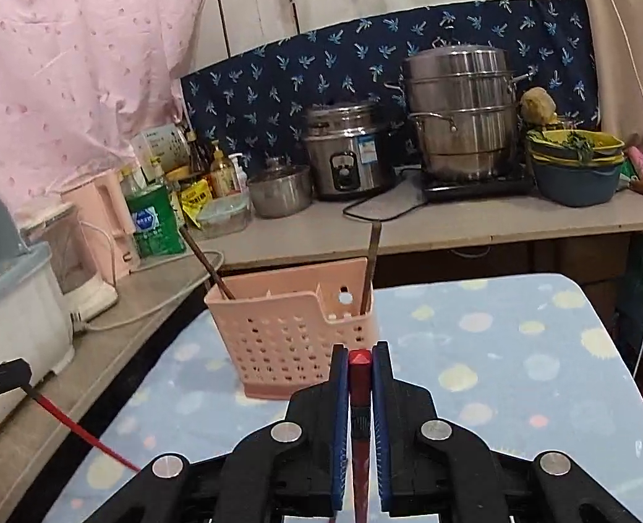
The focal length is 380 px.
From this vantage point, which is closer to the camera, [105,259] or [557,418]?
[557,418]

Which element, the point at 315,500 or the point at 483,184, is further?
the point at 483,184

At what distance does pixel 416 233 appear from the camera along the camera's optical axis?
760 mm

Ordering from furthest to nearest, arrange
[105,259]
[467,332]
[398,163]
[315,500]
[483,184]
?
[398,163] > [483,184] > [105,259] > [467,332] > [315,500]

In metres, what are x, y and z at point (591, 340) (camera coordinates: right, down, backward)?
(0.339, 0.101, -0.390)

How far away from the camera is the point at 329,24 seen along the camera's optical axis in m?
1.169

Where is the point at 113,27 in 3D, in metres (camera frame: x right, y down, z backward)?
(-0.678, -0.726, -0.913)

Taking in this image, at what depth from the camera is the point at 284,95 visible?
4.025 feet

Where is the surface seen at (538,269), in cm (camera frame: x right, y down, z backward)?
(50.4, 1.9, -79.6)

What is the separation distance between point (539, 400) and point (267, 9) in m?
1.435

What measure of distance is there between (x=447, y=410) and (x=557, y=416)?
4.75 inches

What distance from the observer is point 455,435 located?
0.067 meters

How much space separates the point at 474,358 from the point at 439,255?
384 mm

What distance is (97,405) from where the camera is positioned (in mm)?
491

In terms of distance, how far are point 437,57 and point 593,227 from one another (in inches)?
19.67

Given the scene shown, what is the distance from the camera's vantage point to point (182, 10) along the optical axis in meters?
1.112

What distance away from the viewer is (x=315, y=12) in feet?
3.803

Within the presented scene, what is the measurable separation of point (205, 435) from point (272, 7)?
136.6cm

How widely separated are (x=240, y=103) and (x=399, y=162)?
0.608 m

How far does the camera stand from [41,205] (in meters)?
0.734

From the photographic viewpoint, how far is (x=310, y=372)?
1.426 ft

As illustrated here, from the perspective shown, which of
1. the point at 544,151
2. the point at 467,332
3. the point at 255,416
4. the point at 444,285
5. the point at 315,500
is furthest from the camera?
the point at 544,151
